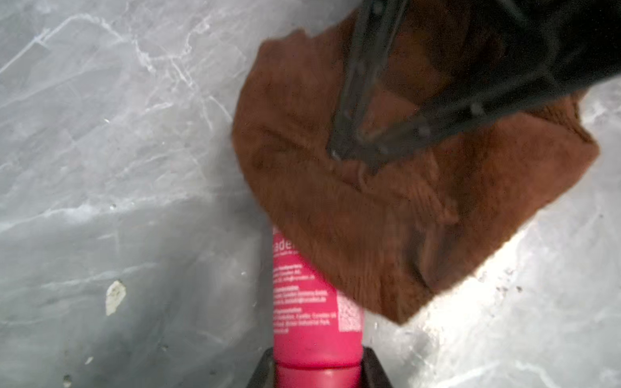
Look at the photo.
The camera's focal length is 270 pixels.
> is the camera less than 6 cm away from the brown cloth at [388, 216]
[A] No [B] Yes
A
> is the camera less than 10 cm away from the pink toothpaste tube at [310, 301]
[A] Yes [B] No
A
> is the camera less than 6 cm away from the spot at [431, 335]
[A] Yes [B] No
B
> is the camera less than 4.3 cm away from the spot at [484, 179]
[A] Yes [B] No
B
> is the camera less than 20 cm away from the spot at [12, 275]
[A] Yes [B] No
A
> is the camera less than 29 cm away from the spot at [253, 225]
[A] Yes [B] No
A
